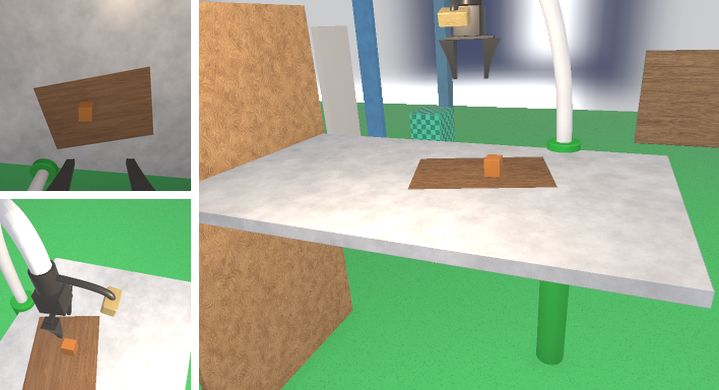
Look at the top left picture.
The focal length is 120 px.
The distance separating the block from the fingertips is 0.182m.
